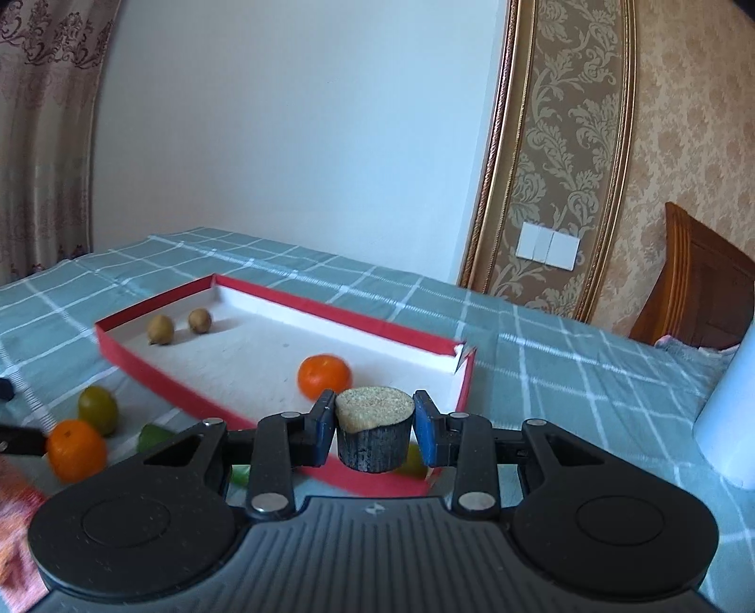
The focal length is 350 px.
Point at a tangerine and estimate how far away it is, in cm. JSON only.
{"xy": [323, 371], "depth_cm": 27.3}
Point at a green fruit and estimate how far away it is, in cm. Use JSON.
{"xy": [98, 409], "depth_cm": 18.1}
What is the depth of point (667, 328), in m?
0.773
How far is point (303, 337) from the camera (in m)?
0.373
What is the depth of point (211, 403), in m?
0.210
